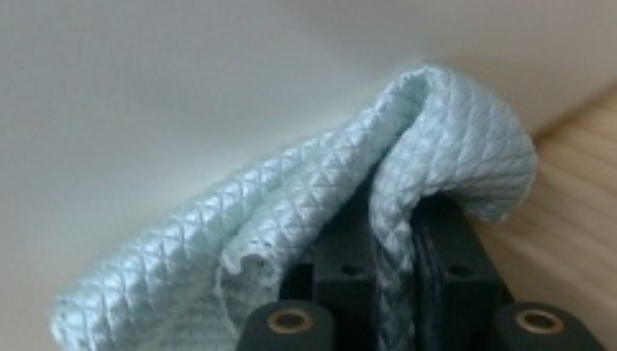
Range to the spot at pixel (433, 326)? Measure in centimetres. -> 7.5 cm.
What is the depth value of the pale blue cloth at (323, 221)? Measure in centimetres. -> 9.1 cm.
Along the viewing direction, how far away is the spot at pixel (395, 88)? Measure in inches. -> 3.8 in.
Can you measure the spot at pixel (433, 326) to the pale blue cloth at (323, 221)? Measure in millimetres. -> 26 mm.
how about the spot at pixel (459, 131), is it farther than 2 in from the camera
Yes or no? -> Yes.
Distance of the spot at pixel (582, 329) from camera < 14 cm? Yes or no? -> Yes.
